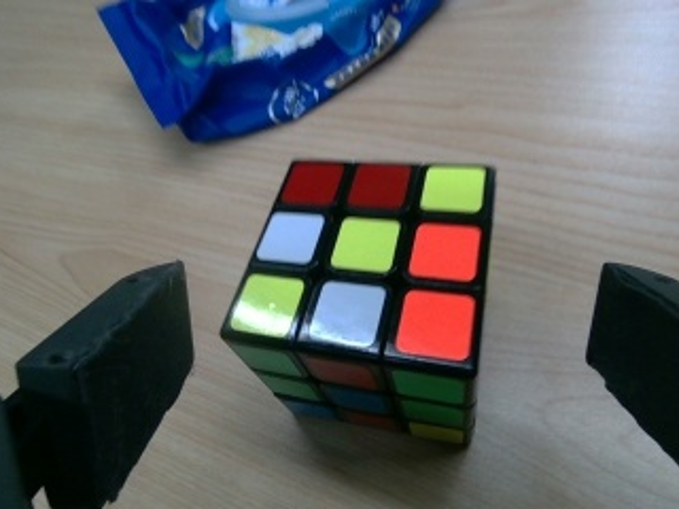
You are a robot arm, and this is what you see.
- Ignore everything else; how wide is the colour cube at (351, 327), in millimeters? Return JSON.
- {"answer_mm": 54}
- Compare the depth of the blue wet-wipe packet and the colour cube at (351, 327); which is closer to the camera? Return JSON.
- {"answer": "colour cube"}
- Please estimate how far the colour cube at (351, 327) lies from the blue wet-wipe packet at (238, 62). (in millimeters) Return JSON.
- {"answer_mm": 180}
